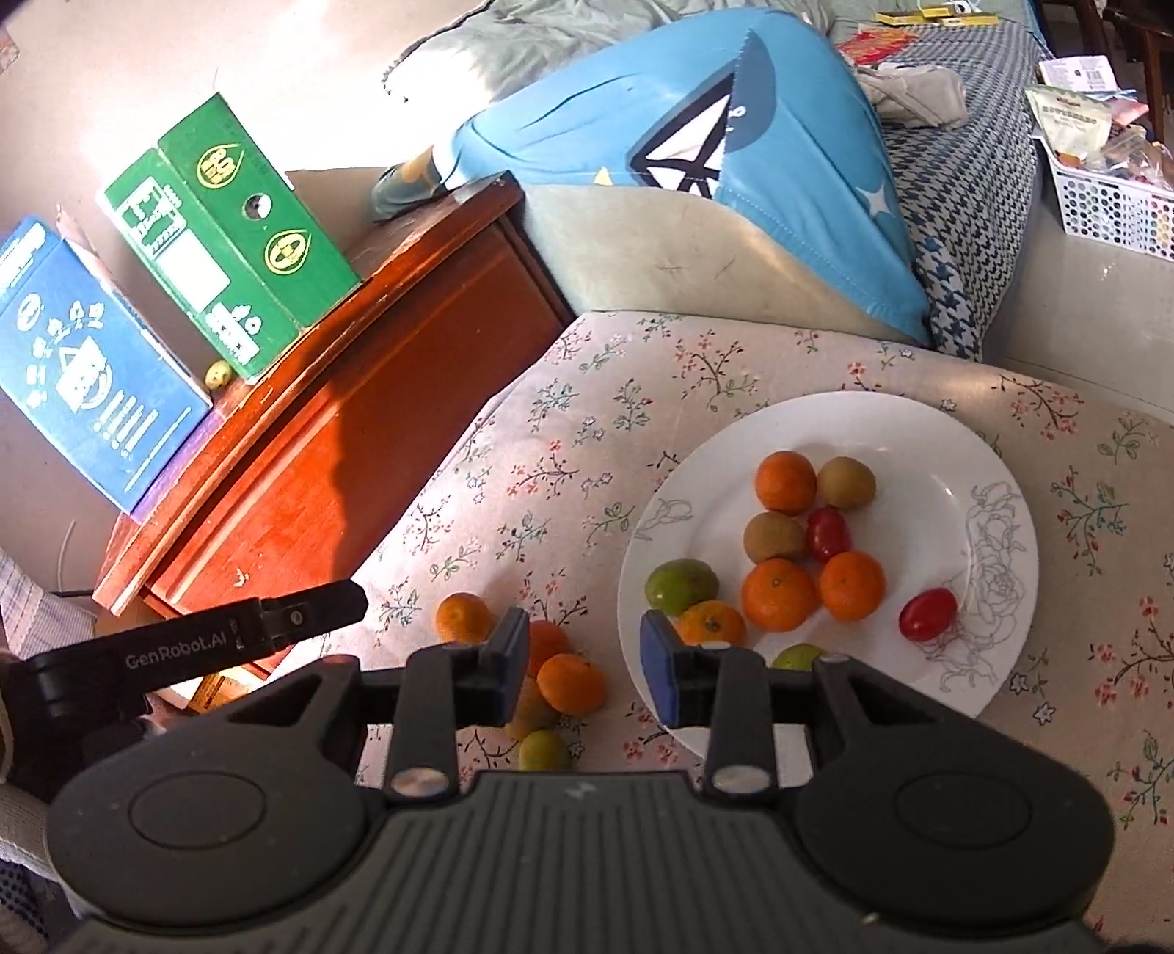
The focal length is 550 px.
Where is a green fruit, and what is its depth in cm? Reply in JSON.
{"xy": [679, 584], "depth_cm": 24.5}
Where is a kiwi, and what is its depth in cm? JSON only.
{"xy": [845, 481], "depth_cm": 23.4}
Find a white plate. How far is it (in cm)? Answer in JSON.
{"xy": [947, 518], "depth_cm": 21.4}
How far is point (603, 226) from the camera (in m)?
0.398
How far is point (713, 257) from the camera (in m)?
0.351
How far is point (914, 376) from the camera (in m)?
0.270
